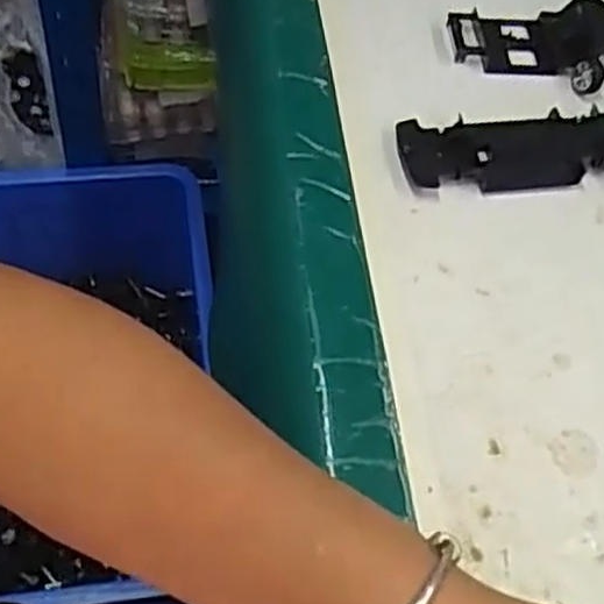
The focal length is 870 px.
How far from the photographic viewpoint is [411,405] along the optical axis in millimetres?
375

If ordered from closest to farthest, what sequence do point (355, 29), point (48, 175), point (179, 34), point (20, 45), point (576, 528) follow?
point (576, 528) → point (355, 29) → point (179, 34) → point (48, 175) → point (20, 45)

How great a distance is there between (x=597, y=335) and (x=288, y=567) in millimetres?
213

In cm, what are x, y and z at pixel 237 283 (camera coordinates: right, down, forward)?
(-8.6, -2.6, 116.4)

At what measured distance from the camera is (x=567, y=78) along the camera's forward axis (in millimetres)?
488

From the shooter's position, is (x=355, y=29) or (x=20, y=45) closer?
(x=355, y=29)

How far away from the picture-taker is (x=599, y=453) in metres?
0.372

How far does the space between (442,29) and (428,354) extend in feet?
0.712

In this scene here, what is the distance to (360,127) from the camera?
1.503ft

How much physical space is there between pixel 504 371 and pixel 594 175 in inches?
5.11

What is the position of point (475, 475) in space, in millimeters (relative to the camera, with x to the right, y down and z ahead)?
(70, 70, 362)

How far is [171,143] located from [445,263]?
660 mm

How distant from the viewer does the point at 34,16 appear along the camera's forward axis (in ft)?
3.842

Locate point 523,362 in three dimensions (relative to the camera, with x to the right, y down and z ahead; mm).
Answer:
(97, 26, 391)

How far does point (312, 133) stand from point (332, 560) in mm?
264

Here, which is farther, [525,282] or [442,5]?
[442,5]

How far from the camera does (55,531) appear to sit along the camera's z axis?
30.1 centimetres

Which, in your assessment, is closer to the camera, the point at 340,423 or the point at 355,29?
the point at 340,423

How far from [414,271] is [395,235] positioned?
0.022m

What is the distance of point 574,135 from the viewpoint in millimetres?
461

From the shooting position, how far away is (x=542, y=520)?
35.4 centimetres

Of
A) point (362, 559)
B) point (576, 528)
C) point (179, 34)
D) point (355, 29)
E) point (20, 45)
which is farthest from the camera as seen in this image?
point (20, 45)

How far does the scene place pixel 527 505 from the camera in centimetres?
35.7
